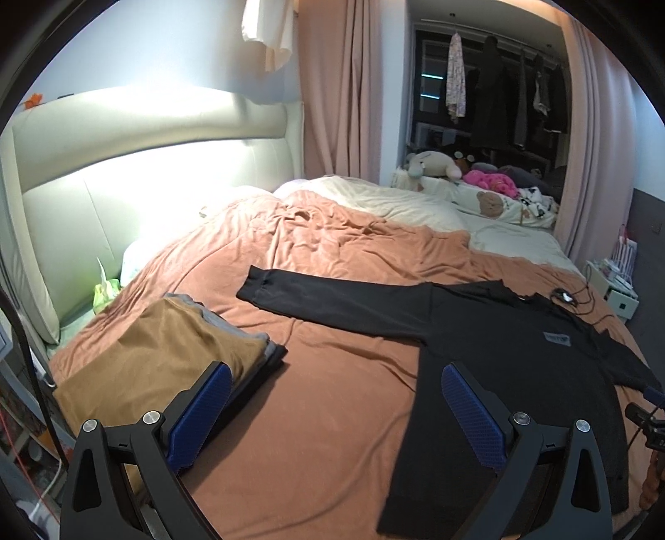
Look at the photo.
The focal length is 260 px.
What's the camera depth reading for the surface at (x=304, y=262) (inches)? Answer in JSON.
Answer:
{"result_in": 28.4}
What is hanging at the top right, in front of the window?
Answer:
Several pieces of clothing are hanging there from a rail.
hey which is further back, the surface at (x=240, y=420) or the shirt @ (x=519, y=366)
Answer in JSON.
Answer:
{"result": "shirt @ (x=519, y=366)"}
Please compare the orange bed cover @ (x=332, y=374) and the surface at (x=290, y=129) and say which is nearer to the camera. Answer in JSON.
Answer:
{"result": "orange bed cover @ (x=332, y=374)"}
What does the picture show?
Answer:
A two-fingered gripper is held over a bed with a dark long-sleeved top spread out and a stack of folded clothes, in a bedroom with curtains and a window.
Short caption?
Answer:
Clothes laid out on a bed
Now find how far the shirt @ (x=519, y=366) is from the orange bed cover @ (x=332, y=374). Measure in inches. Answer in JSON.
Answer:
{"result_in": 15.3}
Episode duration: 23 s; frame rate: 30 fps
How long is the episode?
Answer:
23 s
